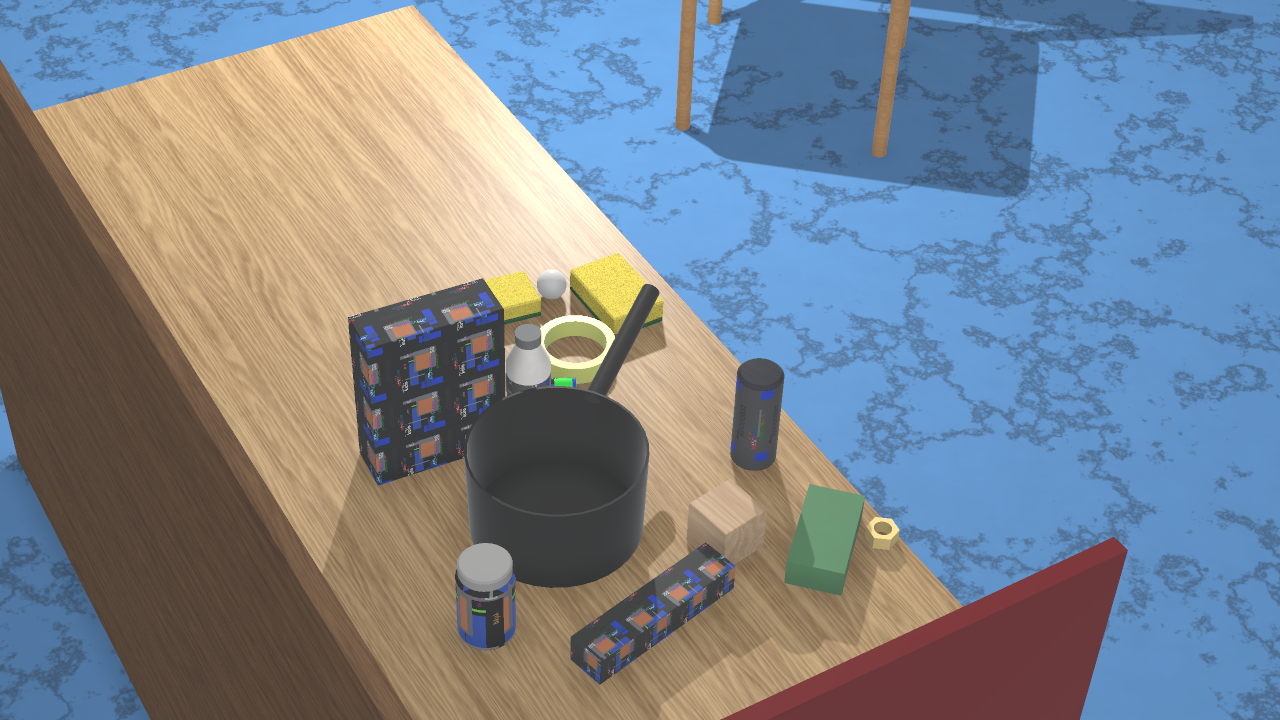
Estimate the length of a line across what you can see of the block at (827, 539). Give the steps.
True size ≈ 6.5 cm
Opposite edges: (795, 531), (853, 547)
Size in the image = √((853 - 795)² + (547 - 531)²) = 60 px
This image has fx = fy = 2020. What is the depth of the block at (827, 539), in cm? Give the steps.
Depth = focal length · true size / size in the image = 2020 · 6.5 / 60 = 218.8 cm
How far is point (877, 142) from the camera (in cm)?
382.2
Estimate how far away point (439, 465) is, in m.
2.316
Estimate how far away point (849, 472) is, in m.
3.216
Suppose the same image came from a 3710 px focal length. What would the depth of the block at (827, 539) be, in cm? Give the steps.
Depth = focal length · true size / size in the image = 3710 · 6.5 / 60 = 401.9 cm
